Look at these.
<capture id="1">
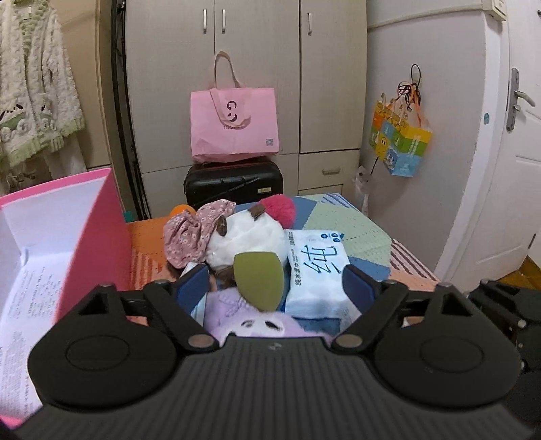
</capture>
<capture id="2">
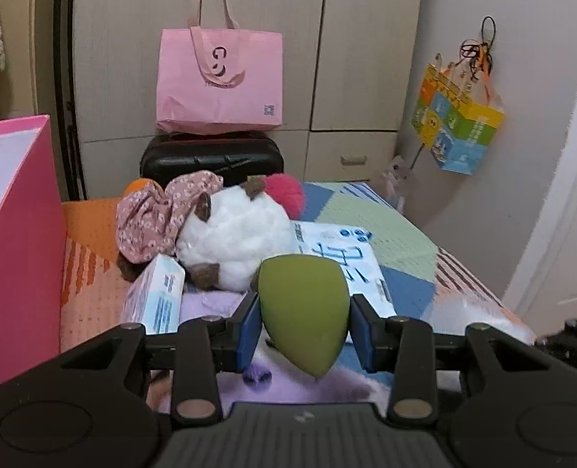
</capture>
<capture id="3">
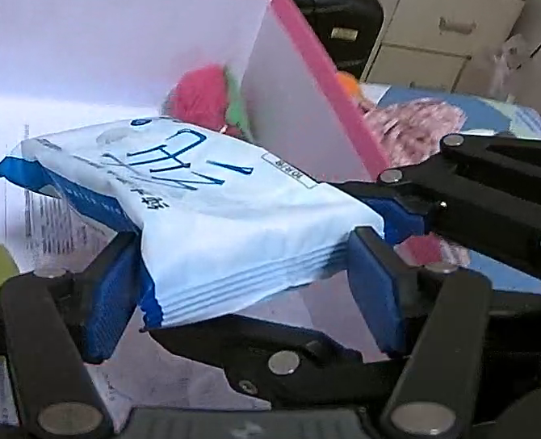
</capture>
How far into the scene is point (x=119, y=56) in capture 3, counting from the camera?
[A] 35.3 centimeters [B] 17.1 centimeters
[A]
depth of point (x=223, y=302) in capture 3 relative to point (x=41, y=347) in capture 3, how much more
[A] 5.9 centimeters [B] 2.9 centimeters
[A]
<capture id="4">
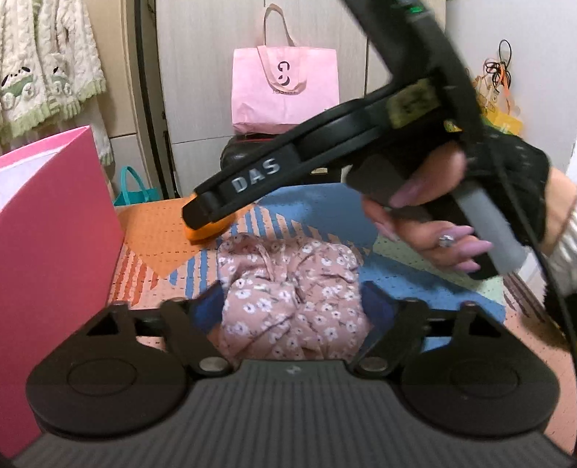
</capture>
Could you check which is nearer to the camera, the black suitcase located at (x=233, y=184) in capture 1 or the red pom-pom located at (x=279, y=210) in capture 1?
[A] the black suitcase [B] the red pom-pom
[B]
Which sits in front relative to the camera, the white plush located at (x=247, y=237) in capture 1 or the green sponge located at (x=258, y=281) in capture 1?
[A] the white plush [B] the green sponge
[B]
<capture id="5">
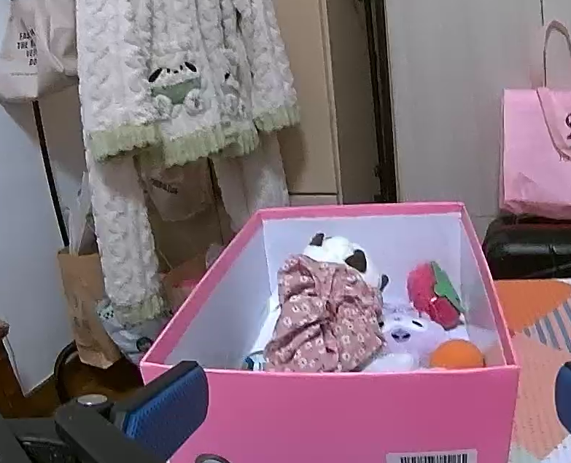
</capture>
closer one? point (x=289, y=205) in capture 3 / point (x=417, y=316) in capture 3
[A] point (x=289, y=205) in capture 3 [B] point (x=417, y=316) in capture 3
[B]
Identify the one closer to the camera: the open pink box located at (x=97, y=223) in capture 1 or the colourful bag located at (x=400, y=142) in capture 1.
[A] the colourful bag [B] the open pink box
[B]
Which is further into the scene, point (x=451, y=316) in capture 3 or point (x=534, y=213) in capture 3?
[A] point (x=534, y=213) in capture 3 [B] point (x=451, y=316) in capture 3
[A]
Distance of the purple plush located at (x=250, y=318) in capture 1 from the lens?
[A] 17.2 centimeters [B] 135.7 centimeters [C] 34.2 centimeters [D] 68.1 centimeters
[A]
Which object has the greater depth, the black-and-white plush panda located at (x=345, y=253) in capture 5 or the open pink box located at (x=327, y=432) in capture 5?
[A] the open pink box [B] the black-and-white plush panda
[B]
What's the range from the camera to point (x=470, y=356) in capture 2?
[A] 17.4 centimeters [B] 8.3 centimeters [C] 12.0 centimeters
[B]
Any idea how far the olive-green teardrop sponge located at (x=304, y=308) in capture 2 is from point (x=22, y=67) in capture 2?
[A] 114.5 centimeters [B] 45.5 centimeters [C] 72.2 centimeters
[A]
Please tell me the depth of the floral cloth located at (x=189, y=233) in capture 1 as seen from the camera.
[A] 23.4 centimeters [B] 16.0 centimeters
[A]
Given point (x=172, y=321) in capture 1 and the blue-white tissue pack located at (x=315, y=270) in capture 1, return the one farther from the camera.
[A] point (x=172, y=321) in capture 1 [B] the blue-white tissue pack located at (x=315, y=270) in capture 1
[B]
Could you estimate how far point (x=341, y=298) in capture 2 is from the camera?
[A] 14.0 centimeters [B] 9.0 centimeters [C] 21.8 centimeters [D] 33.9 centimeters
[A]
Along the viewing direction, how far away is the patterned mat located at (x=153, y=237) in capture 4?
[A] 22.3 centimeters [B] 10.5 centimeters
[A]
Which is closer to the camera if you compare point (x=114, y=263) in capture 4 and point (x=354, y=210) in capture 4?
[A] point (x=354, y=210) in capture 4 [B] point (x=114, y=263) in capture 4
[B]
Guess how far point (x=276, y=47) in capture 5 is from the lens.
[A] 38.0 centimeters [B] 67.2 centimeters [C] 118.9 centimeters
[C]
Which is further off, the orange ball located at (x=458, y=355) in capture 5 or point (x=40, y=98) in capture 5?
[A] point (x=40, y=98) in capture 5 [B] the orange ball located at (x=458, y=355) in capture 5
[A]
